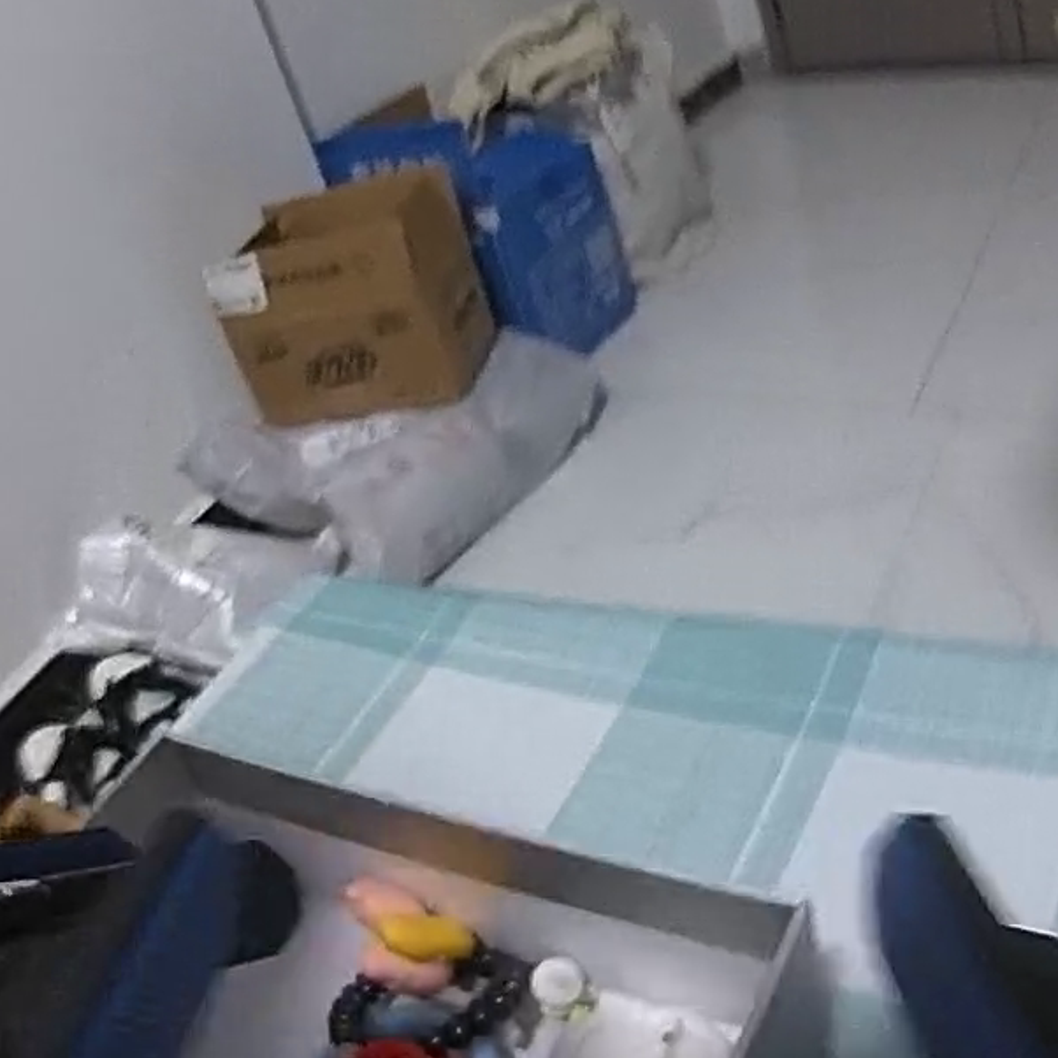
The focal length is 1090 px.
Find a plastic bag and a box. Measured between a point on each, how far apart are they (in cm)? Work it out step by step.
Plastic bag: at (406, 491), depth ≈ 110.9 cm
Box: at (348, 308), depth ≈ 113.3 cm
Difference across the image ≈ 21.0 cm
Depth difference = 113.3 - 110.9 = 2.4 cm
Total distance = sqrt(difference across the image^2 + depth difference^2) = sqrt(21.0^2 + 2.4^2) = 21.1 cm
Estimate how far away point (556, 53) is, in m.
1.350
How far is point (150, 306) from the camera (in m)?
1.172
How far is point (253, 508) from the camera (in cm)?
121.0
